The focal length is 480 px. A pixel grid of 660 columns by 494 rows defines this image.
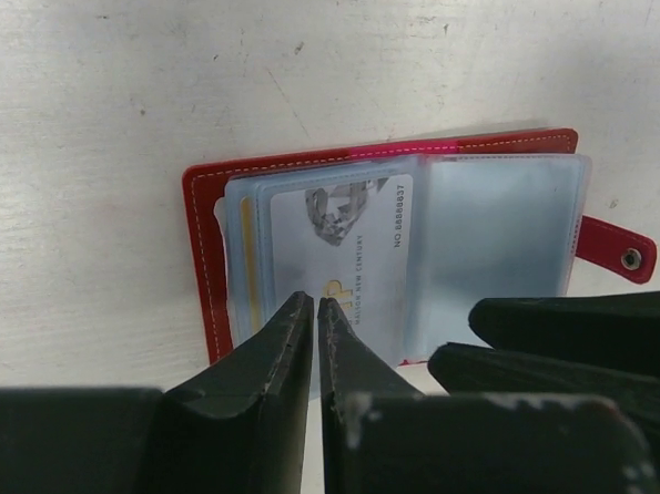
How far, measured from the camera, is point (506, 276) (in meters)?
0.20

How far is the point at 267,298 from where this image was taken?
6.62 inches

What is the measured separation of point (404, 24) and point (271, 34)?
0.154ft

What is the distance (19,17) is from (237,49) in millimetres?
57

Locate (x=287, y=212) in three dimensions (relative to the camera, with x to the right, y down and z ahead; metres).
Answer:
(-0.014, -0.011, 0.157)

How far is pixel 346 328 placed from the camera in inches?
4.39

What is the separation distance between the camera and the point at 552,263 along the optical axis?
197 mm

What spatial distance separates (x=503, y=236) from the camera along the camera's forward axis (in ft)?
0.63

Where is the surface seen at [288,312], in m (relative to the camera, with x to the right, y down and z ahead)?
(-0.010, 0.017, 0.123)

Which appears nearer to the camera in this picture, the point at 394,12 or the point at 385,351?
the point at 394,12

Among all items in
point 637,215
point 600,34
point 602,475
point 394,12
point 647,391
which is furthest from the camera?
point 637,215

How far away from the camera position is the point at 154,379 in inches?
7.17

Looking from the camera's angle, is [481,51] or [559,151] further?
[559,151]

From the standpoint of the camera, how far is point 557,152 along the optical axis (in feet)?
0.68

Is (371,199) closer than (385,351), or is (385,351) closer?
(371,199)

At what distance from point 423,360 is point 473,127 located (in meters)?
0.10

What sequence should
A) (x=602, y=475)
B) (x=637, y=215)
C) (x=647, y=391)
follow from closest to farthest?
1. (x=602, y=475)
2. (x=647, y=391)
3. (x=637, y=215)

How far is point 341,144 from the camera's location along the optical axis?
0.17 m

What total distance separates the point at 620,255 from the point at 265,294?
16.0 cm

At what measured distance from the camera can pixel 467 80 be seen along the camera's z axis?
180 millimetres

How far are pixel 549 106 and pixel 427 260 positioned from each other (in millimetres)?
83

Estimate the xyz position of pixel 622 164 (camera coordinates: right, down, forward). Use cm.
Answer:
(14.2, -4.0, 23.0)

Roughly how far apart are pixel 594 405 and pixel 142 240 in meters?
0.15
